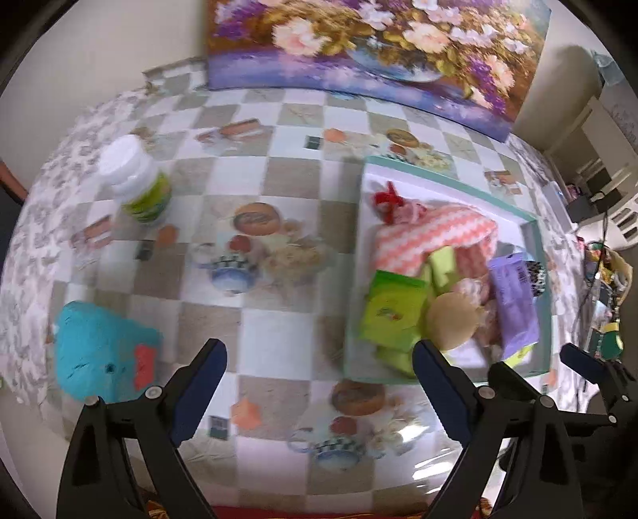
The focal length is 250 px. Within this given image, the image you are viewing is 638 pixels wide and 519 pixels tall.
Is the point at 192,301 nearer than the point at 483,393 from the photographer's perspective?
No

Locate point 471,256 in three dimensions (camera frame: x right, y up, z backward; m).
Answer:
(0.179, 0.020, -0.245)

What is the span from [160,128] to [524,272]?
0.538m

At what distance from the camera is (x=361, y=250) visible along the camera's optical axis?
24.4 centimetres

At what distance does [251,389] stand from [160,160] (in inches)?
12.34

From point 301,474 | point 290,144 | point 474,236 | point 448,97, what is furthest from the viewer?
point 448,97

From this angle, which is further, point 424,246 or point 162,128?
point 162,128

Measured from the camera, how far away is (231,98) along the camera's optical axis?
310 millimetres

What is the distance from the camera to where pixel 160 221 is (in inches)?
9.33

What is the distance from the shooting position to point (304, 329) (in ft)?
0.721

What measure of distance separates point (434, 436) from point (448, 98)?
51.3 centimetres

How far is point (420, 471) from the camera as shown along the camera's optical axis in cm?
18.1

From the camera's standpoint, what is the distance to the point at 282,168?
0.270 metres

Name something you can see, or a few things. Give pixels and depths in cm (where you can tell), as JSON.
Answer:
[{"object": "teal plush toy", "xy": [100, 355]}, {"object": "purple packet", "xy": [514, 299], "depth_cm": 18.7}, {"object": "pink zigzag cloth", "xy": [431, 232], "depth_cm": 22.6}, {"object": "teal-rimmed white tray", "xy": [532, 240]}, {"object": "tan sponge", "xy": [452, 318], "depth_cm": 18.8}]

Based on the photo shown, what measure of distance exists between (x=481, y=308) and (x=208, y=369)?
233 millimetres

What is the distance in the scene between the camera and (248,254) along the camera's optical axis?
235 millimetres

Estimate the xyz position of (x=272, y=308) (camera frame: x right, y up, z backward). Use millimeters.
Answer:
(-42, -31, -223)

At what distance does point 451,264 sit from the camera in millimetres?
231
